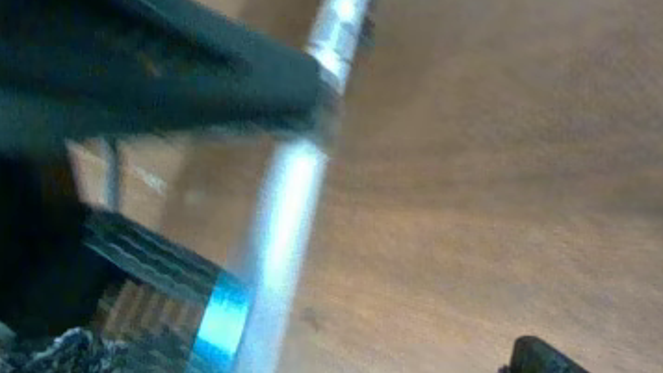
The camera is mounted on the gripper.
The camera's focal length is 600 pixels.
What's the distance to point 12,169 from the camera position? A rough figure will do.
0.15m

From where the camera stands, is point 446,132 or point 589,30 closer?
point 589,30

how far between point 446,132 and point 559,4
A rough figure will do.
0.10m

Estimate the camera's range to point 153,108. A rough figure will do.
0.09m

